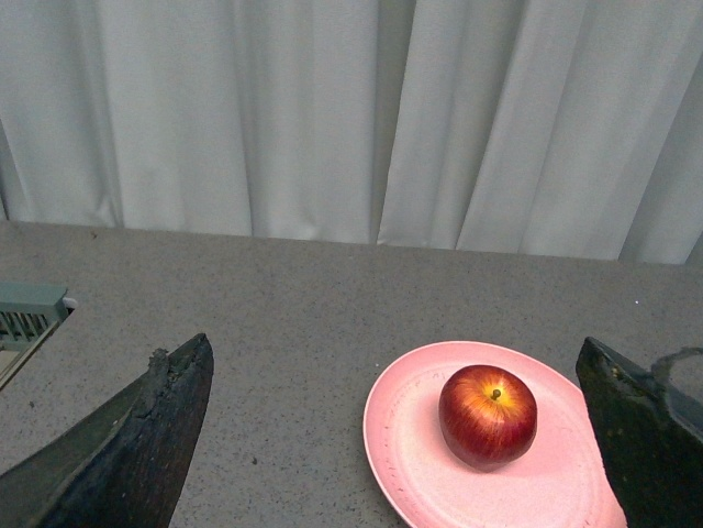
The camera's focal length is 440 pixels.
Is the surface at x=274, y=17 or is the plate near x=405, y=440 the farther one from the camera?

the surface at x=274, y=17

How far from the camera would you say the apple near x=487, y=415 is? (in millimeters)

approximately 342 mm

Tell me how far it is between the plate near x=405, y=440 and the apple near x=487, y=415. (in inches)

approximately 3.4 in

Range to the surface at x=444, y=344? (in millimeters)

approximately 471 mm

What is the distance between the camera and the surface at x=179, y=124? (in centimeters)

approximately 60.4 cm

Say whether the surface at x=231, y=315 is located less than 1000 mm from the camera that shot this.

yes

